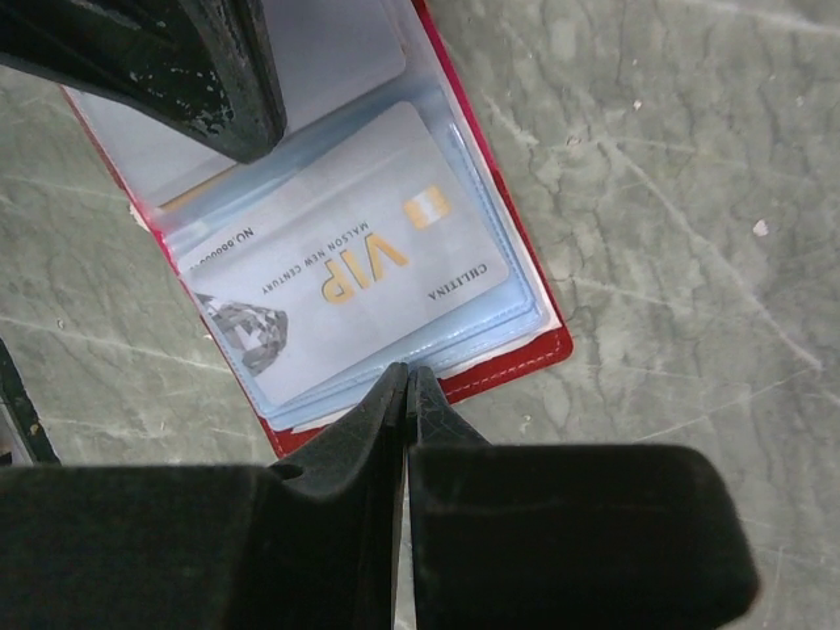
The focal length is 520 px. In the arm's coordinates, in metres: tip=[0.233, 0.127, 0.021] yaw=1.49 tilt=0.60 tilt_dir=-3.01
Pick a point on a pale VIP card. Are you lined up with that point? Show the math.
Pale VIP card: at (391, 248)
Going straight down, the gripper lands at: (421, 365)
Offset right in the image: about -0.008 m
Offset up in the image: about 0.034 m
Image right, in the arm's axes = (cos(yaw), sin(yaw)) = (cos(1.49), sin(1.49)) = (0.081, 0.997)
Image up, in the arm's axes = (-sin(yaw), cos(yaw)) = (-0.997, 0.081)
Move = offset right * image right + offset up * image up = -0.008 * (0.081, 0.997) + 0.034 * (-0.997, 0.081) = (-0.035, -0.005) m
New position = tip + move = (0.233, 0.127) + (-0.035, -0.005) = (0.198, 0.122) m
Length of the move = sqrt((-0.035)^2 + (-0.005)^2) = 0.035 m
Lined up (within 0.02 m)? 0.035 >= 0.02, so no
